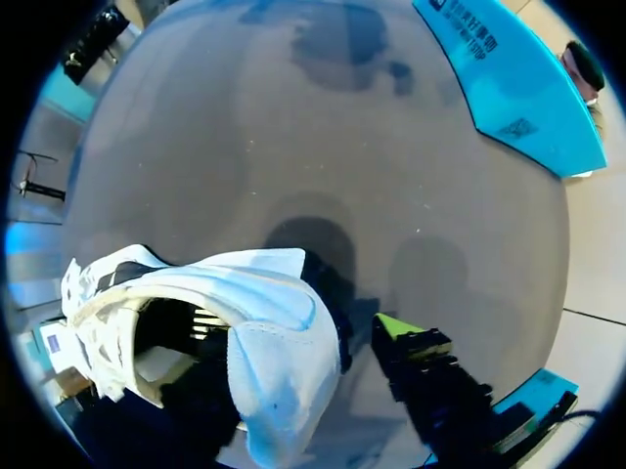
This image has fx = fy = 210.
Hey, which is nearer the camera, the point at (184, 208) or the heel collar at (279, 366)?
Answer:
The heel collar at (279, 366).
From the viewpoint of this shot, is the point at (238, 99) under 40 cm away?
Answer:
Yes.
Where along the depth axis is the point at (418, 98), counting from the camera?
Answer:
15.7 cm.
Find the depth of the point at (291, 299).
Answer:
7.6 cm.
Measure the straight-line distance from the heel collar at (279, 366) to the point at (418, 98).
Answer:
23.6 cm.
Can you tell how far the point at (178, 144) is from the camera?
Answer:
14.0 cm.
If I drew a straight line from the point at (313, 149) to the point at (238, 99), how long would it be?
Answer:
9.3 cm.
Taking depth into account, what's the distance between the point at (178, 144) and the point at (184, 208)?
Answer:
6.6 cm.
